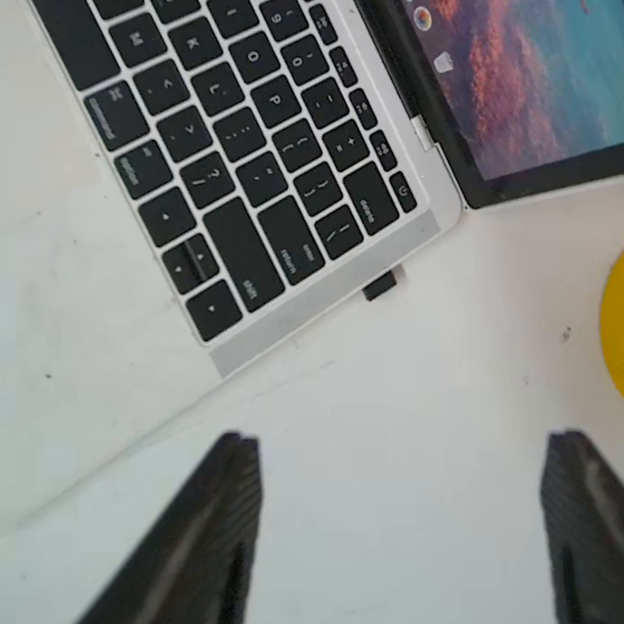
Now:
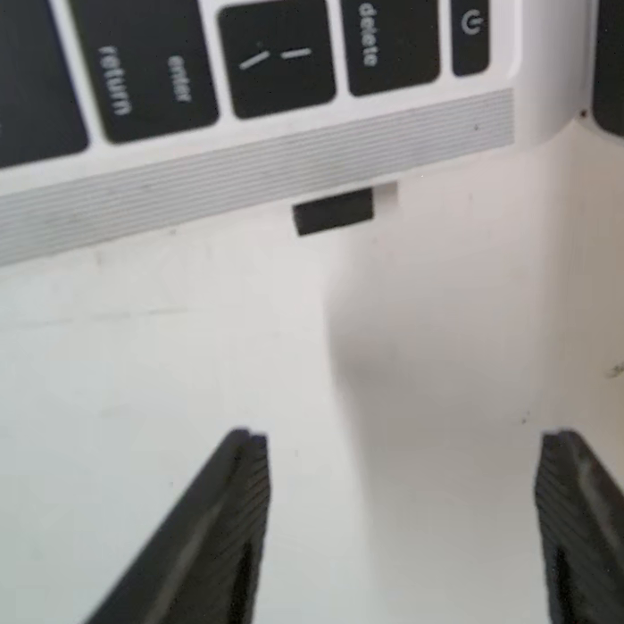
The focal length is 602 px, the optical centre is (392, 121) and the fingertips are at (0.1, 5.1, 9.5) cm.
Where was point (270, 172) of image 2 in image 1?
[350, 278]
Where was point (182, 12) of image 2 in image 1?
[302, 228]
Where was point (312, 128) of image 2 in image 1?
[359, 254]
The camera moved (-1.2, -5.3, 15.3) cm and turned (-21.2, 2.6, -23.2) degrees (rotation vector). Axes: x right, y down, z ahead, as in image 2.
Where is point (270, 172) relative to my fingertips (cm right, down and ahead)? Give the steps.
Same point in image 1: (350, 278)
Lens distortion: small, but non-square pixels can throw off triangulation
Depth by eye: about 10.2 cm
Right of the camera = (x - centre x) * depth / focal length = (270 - 392) * 10.2 / 602 = -2.1 cm
Down from the camera = (y - centre y) * depth / focal length = (172 - 121) * 10.2 / 602 = 0.9 cm
Offset = (right, down, depth) - fingertips = (-2.1, 0.9, 10.2) - (0.1, 5.1, 9.5) = (-2.2, -4.2, 0.7) cm
Would the fingertips close on that exact spot? no
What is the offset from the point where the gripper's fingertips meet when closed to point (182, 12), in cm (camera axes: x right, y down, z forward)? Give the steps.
Same point in image 1: (302, 228)
Lens distortion: small, but non-square pixels can throw off triangulation
Depth by eye: about 8.7 cm
Right of the camera = (x - centre x) * depth / focal length = (182 - 392) * 8.7 / 602 = -3.0 cm
Down from the camera = (y - centre y) * depth / focal length = (12 - 121) * 8.7 / 602 = -1.6 cm
Offset = (right, down, depth) - fingertips = (-3.0, -1.6, 8.7) - (0.1, 5.1, 9.5) = (-3.1, -6.7, -0.8) cm
Would the fingertips close on that exact spot? no
